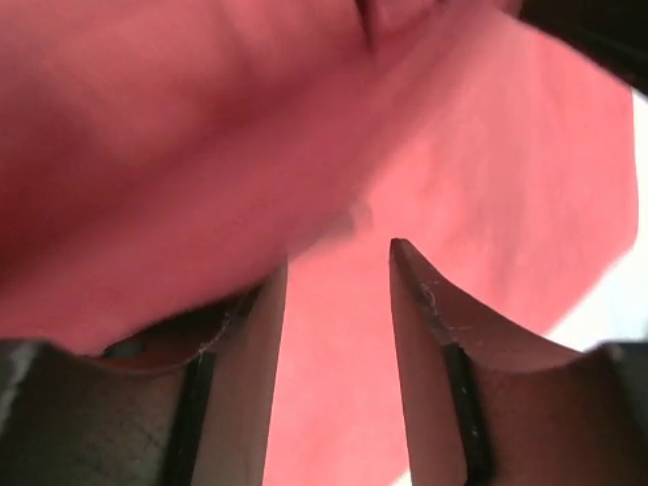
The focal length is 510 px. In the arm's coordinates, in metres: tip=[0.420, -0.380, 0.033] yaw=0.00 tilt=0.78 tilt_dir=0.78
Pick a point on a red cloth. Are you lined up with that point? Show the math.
Red cloth: at (161, 105)
Going straight down, the gripper lands at: (306, 230)
Gap right in the image ~ -0.040 m
Gap up in the image ~ 0.045 m
Image right, in the arm's axes = (cos(yaw), sin(yaw)) = (cos(0.00), sin(0.00)) = (1.000, 0.000)
Image up, in the arm's axes = (-sin(yaw), cos(yaw)) = (0.000, 1.000)
Move = gap right * image right + gap up * image up = -0.040 * (1.000, 0.000) + 0.045 * (0.000, 1.000) = (-0.040, 0.045) m
New position = tip + move = (0.420, -0.380) + (-0.040, 0.045) = (0.380, -0.335) m
Length of the move = sqrt((-0.040)**2 + 0.045**2) = 0.060 m
Lined up (within 0.02 m)? 0.060 >= 0.02, so no
